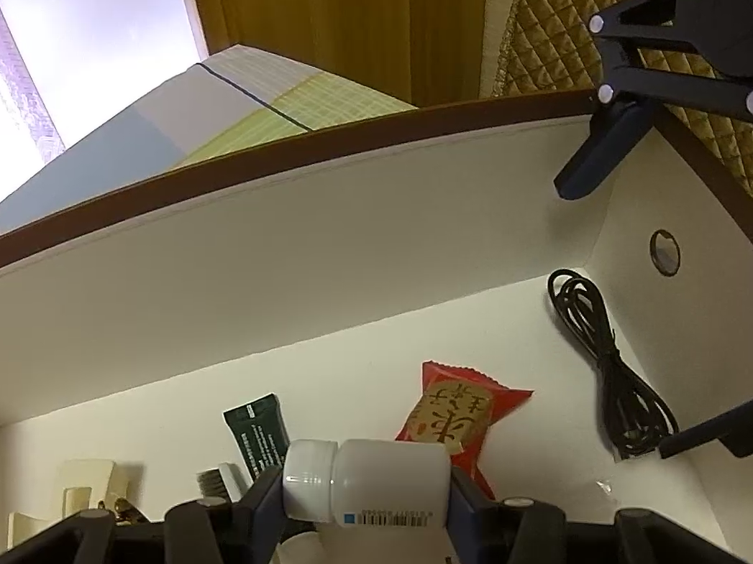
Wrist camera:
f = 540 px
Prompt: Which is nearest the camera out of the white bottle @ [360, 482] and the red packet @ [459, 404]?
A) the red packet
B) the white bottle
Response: B

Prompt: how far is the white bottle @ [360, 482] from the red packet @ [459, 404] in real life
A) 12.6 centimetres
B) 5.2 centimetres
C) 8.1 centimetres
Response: C

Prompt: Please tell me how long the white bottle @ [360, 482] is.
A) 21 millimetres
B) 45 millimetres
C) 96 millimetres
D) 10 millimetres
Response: B

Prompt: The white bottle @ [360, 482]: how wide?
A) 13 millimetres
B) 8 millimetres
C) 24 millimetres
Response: C

